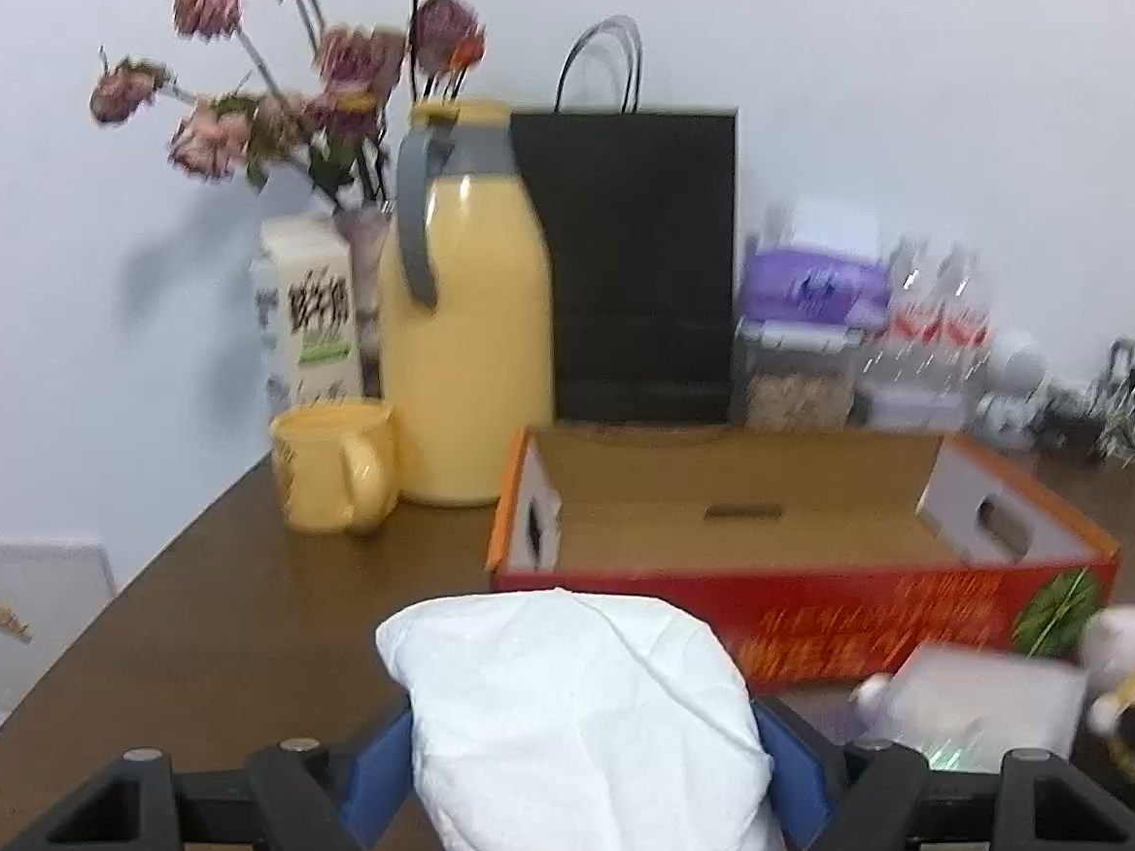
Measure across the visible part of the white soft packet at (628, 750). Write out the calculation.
Real size: about 6.5 cm
Opposite edges: (412, 762), (762, 743)
Size in the image = sqrt((762 - 412)^2 + (762 - 743)^2) = 351 px
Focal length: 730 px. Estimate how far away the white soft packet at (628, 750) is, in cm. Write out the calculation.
Distance = focal length * real size / size in the image = 730 * 6.5 / 351 = 13.5 cm
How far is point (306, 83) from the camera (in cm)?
64.4
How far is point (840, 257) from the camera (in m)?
0.62
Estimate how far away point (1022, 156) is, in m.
0.67
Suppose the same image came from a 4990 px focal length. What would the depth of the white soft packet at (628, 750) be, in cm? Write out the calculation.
Distance = focal length * real size / size in the image = 4990 * 6.5 / 351 = 92.4 cm
